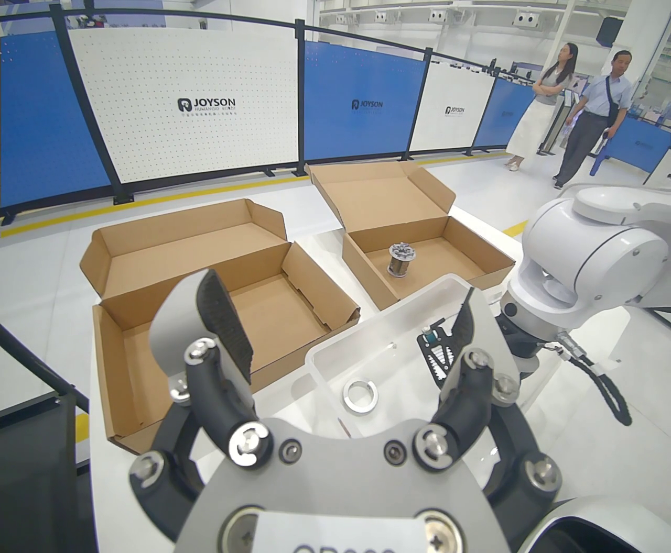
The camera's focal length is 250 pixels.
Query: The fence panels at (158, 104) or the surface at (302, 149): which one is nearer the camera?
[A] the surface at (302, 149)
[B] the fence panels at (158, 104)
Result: [B]
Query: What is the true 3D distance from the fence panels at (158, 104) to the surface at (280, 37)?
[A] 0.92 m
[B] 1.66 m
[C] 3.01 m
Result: [A]
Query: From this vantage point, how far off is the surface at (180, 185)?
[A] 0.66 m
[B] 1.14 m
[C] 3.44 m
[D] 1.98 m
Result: [D]
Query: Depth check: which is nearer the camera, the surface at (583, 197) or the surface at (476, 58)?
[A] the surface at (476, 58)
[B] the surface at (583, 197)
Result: [B]
